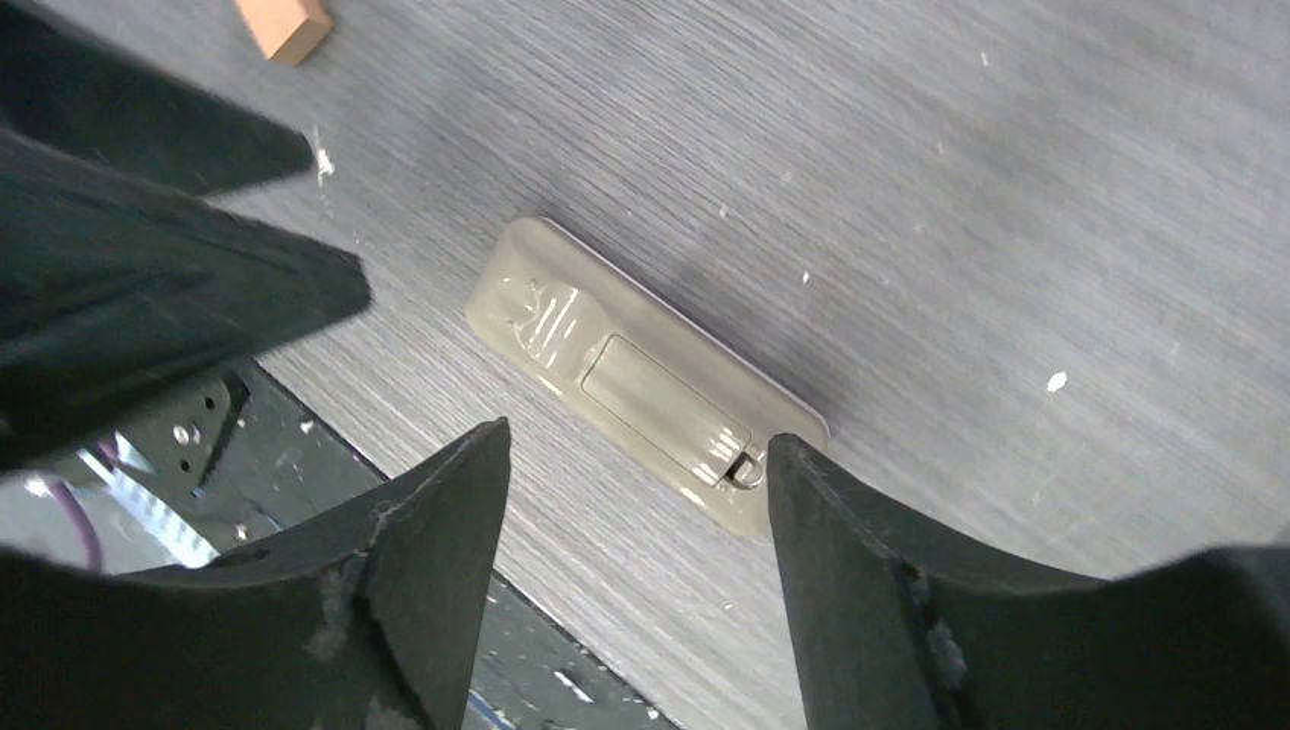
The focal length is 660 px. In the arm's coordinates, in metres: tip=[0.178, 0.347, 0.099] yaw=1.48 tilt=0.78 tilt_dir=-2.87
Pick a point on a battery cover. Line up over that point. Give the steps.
Battery cover: pixel (654, 397)
Where the gripper would land: (707, 390)
Error right in the image ≈ -0.018 m
Error up in the image ≈ -0.003 m
Image right, in the arm's axes = (cos(yaw), sin(yaw)) = (cos(1.48), sin(1.48)) = (0.091, 0.996)
Image up, in the arm's axes = (-sin(yaw), cos(yaw)) = (-0.996, 0.091)
Move = error right × image right + error up × image up = -0.018 × (0.091, 0.996) + (-0.003) × (-0.996, 0.091) = (0.001, -0.018) m
Goal = tip + move = (0.178, 0.347) + (0.001, -0.018) = (0.179, 0.329) m
Distance to move = √(0.001² + (-0.018)²) = 0.018 m
Already lined up (within 0.02 m)? 0.018 < 0.02, so yes
